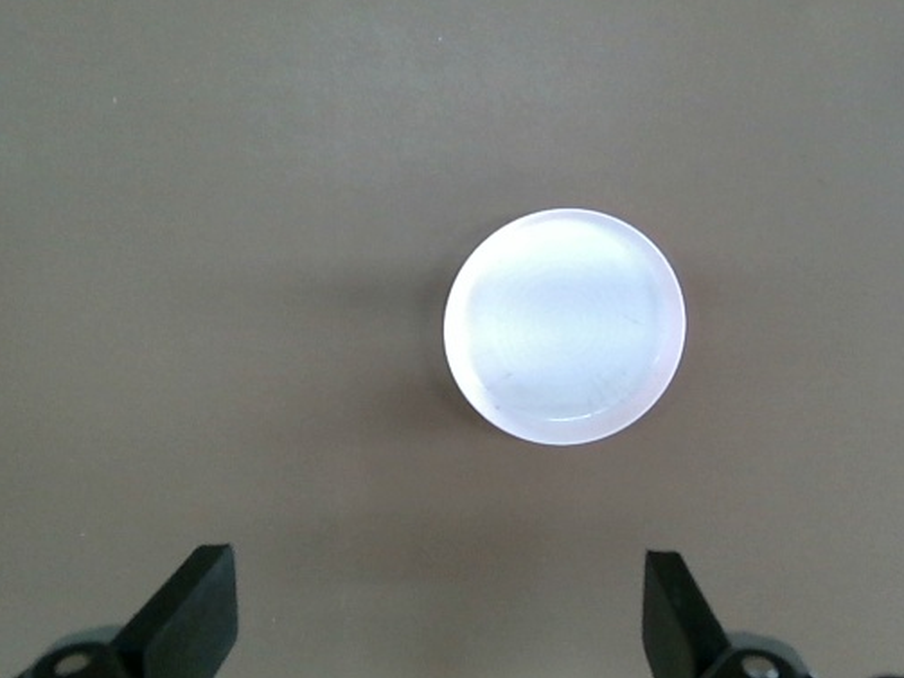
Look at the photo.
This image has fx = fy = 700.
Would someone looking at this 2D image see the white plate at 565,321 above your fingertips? yes
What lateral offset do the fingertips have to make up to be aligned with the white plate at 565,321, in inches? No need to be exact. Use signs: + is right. 3
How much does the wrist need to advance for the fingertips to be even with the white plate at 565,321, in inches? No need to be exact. 15
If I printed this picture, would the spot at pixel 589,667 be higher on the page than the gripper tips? no
